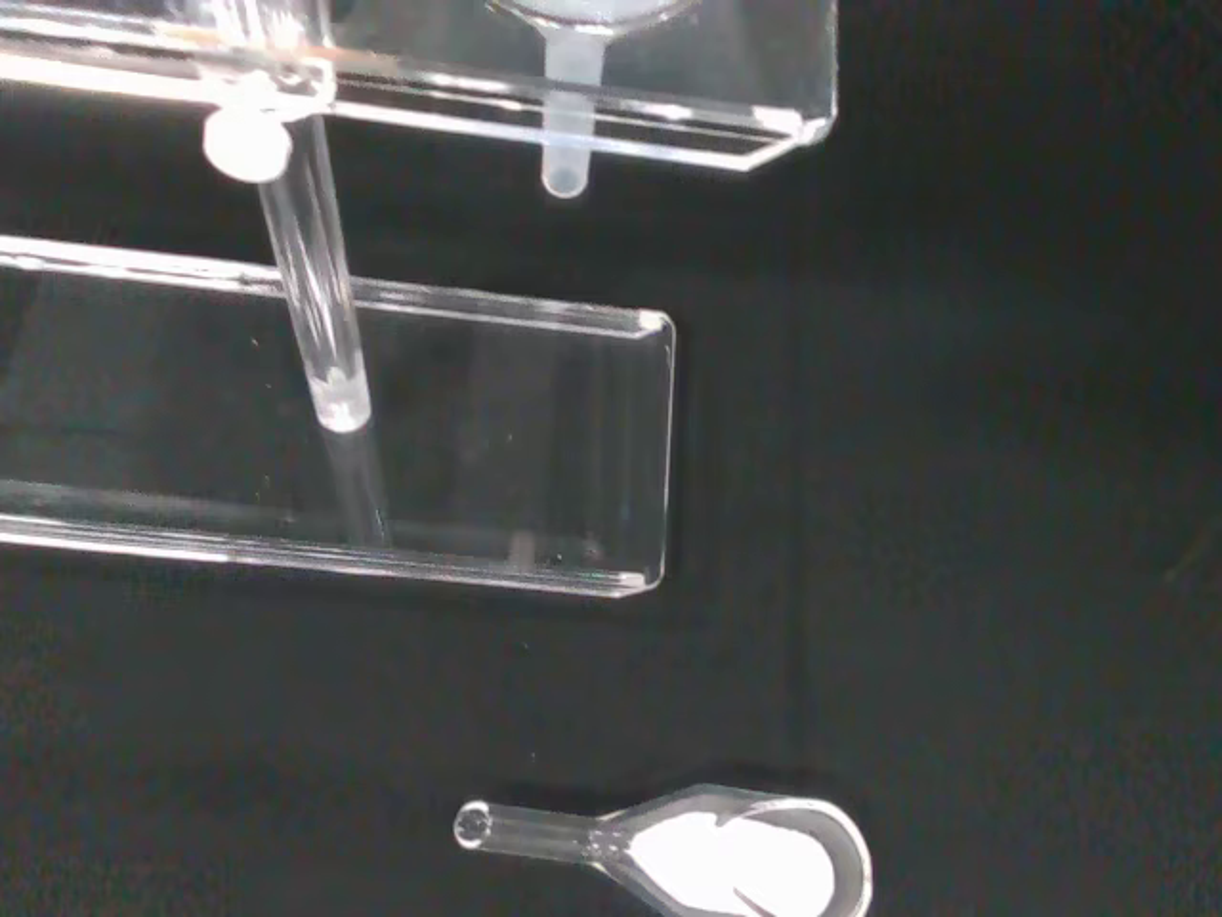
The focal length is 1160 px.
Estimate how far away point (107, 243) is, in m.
0.374
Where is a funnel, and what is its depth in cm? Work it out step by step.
Pixel: (701, 851)
Edge pixels: (478, 851), (867, 851)
Size in the image = 867 - 478 = 389 px
Physical size ≈ 10.1 cm
Distance = focal length · physical size / size in the image = 1160 · 10.1 / 389 = 30.1 cm
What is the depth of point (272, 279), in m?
0.374
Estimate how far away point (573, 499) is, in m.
0.352
